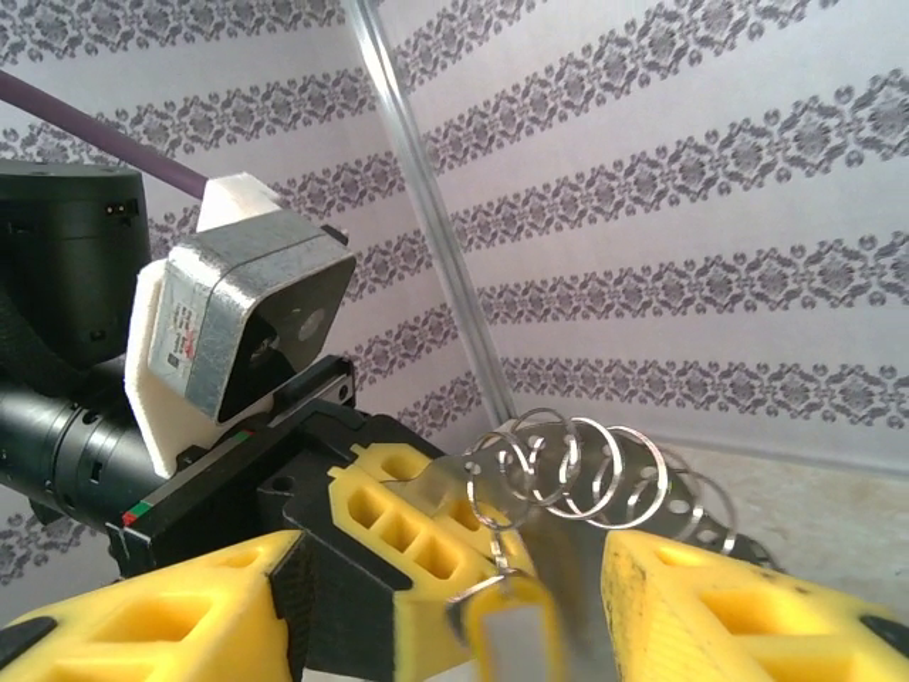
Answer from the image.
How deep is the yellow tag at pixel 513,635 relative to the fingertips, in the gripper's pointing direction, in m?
0.026

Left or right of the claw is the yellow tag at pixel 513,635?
right

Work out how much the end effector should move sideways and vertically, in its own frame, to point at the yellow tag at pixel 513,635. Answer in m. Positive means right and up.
0.014, -0.054

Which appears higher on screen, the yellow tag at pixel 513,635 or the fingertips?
the fingertips

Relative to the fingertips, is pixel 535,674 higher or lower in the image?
lower

